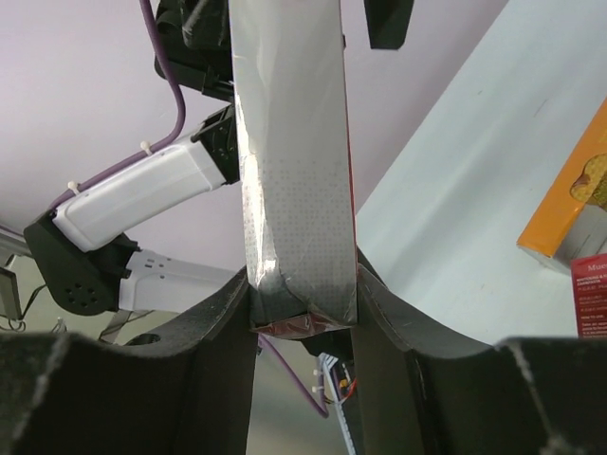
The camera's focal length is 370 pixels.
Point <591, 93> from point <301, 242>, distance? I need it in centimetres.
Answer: That's roughly 46.4 centimeters.
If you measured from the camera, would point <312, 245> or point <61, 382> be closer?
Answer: Point <61, 382> is closer.
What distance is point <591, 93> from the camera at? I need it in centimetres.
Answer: Its depth is about 41.2 centimeters.
